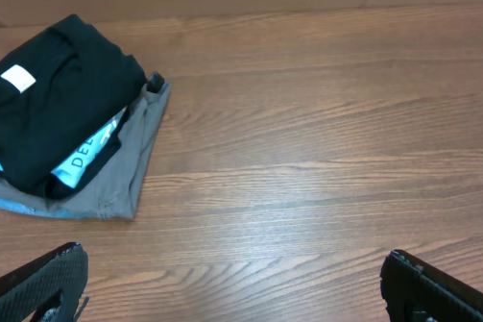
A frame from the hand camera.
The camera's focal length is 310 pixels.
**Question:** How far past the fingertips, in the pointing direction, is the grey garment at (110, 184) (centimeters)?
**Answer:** about 32.5cm

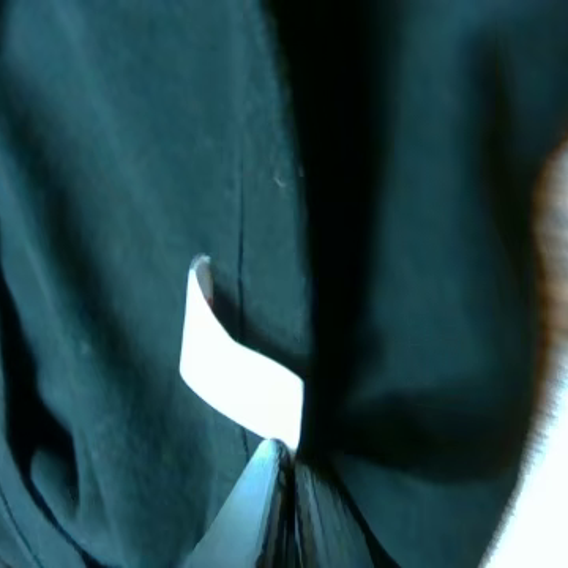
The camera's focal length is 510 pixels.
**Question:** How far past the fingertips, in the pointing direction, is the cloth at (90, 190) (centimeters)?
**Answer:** about 10.3cm

